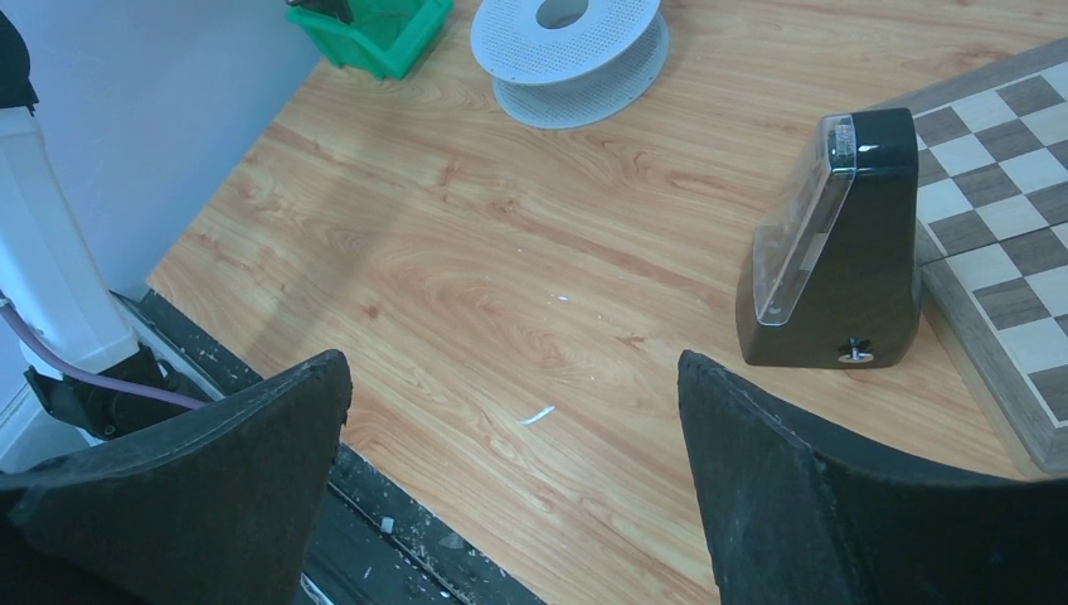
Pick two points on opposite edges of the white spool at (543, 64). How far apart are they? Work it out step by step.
Physical size ≈ 18.6 cm
Edges: (479, 64), (663, 64)
Size in the image = 663 − 479 = 184 px
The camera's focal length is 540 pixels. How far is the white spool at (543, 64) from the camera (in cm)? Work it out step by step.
Distance from the camera = focal length × physical size ÷ size in the image = 540 × 18.6 ÷ 184 = 54.6 cm
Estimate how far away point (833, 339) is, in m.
0.350
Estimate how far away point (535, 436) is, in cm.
43.6
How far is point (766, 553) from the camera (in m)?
0.090
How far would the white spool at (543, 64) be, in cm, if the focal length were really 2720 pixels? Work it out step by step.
Distance from the camera = focal length × physical size ÷ size in the image = 2720 × 18.6 ÷ 184 = 275.0 cm
